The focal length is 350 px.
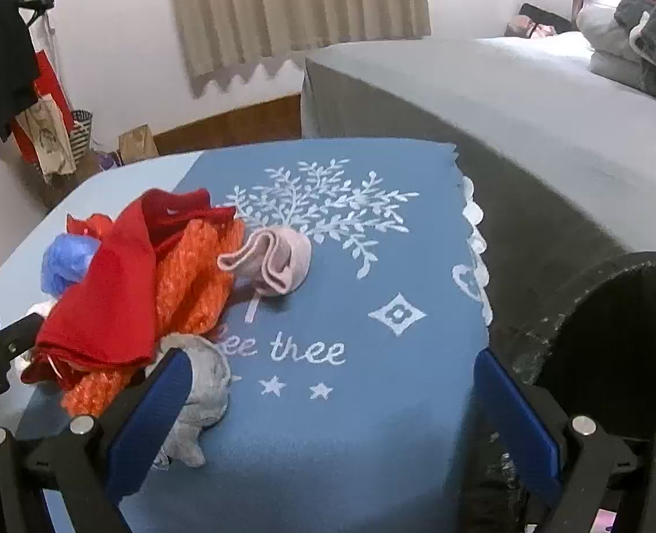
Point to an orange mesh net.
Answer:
[193, 276]

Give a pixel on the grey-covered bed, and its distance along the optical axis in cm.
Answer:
[563,120], 52.1 cm

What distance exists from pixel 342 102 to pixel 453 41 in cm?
72.3

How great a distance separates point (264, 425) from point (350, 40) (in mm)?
2138

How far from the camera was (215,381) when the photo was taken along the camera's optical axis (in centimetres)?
16.3

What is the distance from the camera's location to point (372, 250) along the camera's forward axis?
257 millimetres

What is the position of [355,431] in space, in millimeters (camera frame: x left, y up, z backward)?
(-13, -81, -158)

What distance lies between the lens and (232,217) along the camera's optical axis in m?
0.263

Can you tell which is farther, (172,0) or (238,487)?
(172,0)

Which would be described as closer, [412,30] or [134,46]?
[134,46]

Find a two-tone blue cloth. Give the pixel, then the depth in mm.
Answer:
(334, 454), 150 mm

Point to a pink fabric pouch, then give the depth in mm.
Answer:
(274, 262), 207 mm

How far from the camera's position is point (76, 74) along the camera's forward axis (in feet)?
4.671

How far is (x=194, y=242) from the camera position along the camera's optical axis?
0.630 feet

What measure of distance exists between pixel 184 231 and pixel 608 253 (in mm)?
455

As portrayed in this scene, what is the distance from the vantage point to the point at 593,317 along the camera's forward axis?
17.0 cm

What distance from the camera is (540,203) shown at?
0.444m

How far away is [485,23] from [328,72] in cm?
171.9

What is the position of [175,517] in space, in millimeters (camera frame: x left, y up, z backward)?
(75, -124, -128)

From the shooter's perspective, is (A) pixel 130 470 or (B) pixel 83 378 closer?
(A) pixel 130 470

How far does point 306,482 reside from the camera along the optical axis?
0.141 metres
